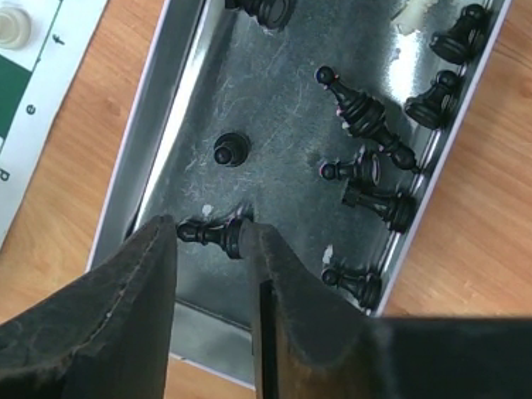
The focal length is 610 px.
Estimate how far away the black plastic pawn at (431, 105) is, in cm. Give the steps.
Physical size ≈ 2.5 cm
Edge pixels: (416, 121), (459, 78)
Size in pixels = √((459 − 416)² + (121 − 78)²) = 61 px
Distance = focal length × physical size / size in pixels = 610 × 2.5 / 61 = 25.0 cm
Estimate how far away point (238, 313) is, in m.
0.286
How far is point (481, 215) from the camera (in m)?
0.261
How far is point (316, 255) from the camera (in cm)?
27.6
